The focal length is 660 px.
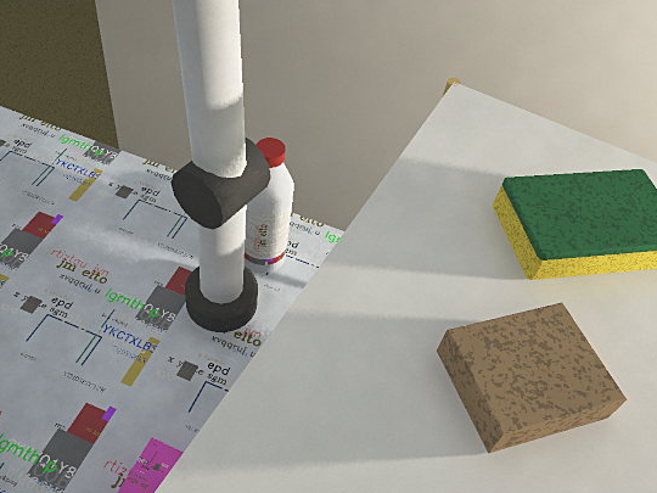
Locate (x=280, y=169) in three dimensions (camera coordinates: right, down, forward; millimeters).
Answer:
(-49, -78, 677)

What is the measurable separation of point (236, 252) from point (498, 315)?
0.320m

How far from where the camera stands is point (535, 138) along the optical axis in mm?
497

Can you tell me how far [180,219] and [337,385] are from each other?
20.23 inches

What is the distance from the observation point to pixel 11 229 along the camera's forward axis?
2.530 ft

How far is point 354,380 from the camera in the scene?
0.350 m

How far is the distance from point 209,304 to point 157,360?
8.0 cm

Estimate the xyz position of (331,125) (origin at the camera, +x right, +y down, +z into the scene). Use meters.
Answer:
(0.005, -0.214, 1.192)

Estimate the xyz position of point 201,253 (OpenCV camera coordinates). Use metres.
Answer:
(-0.126, 0.007, 0.652)

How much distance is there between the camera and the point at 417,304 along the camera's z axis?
387mm

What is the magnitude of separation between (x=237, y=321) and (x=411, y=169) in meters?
0.321

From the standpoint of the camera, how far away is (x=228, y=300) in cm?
69.9

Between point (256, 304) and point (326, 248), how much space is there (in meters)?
0.131

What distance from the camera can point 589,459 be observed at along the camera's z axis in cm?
33.9

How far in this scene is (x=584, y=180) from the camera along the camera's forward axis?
43.4 cm

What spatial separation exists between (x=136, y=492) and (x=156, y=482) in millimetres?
18

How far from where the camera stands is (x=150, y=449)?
59.5 cm

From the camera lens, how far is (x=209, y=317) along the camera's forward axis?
693 millimetres
